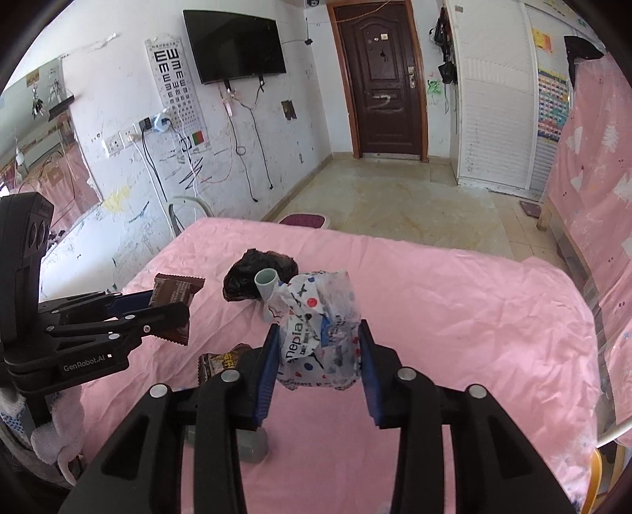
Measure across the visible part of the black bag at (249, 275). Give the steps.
Real size ≈ 6.6 cm
Edge pixels: (222, 292), (286, 255)
Apparent size = √((286 − 222)² + (292 − 255)²) = 74 px
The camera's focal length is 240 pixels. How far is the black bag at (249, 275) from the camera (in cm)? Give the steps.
Depth = focal length × real size / apparent size = 240 × 6.6 / 74 = 21.4 cm
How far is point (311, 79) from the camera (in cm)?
202.0
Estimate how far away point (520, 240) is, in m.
1.264
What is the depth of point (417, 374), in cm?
7.5
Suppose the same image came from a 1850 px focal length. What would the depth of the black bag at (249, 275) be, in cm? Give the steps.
Depth = focal length × real size / apparent size = 1850 × 6.6 / 74 = 165.0 cm
